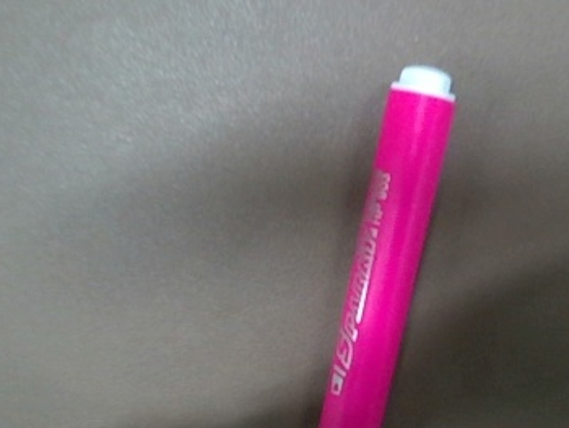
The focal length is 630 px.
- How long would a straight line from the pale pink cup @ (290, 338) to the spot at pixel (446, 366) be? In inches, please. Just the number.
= No pale pink cup in this image.
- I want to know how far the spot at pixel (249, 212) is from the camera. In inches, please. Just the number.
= 6.1
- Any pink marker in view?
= Yes.
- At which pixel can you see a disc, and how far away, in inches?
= Not visible.
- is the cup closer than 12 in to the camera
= Not visible.
